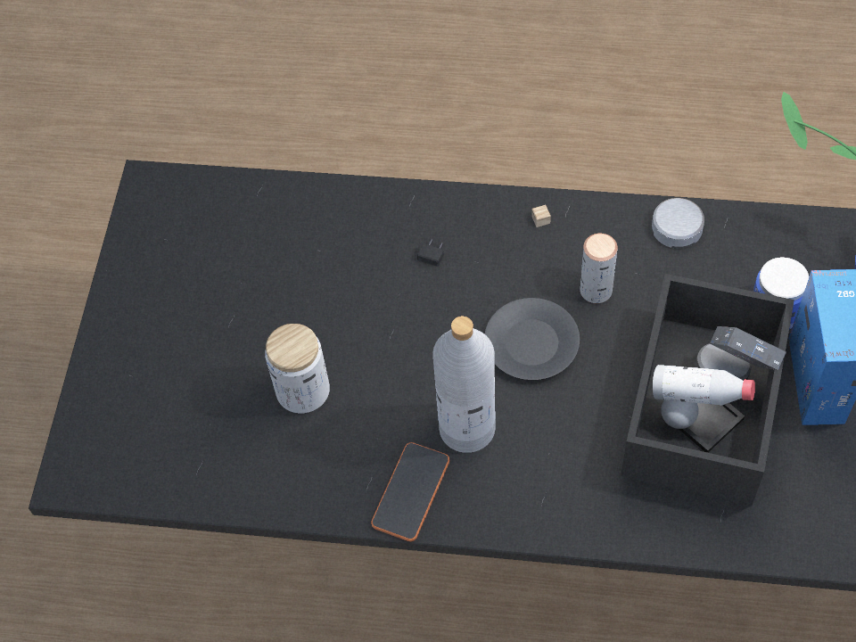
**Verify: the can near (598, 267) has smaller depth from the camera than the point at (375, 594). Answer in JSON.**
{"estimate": true}

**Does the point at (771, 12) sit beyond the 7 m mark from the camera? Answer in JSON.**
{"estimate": false}

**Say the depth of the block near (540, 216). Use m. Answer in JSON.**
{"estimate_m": 2.42}

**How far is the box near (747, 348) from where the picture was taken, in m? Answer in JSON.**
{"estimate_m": 2.13}

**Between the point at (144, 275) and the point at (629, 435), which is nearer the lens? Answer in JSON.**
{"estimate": "point at (629, 435)"}

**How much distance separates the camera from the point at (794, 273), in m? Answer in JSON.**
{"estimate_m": 2.24}

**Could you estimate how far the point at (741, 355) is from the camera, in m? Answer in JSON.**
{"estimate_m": 2.16}

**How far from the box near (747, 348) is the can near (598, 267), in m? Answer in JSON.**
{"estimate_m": 0.27}

